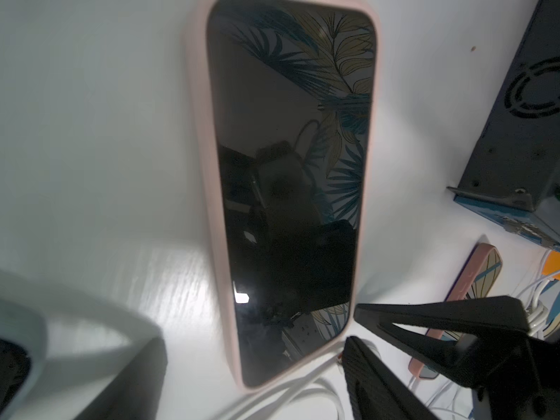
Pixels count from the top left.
How far does the hand need to go straight ahead to be even with the phone at (481, 269) in centimetres? Just the number.
Answer: 12.8
Is the phone at (481, 269) located at the right of the gripper, in this picture? Yes or no?
Answer: Yes.
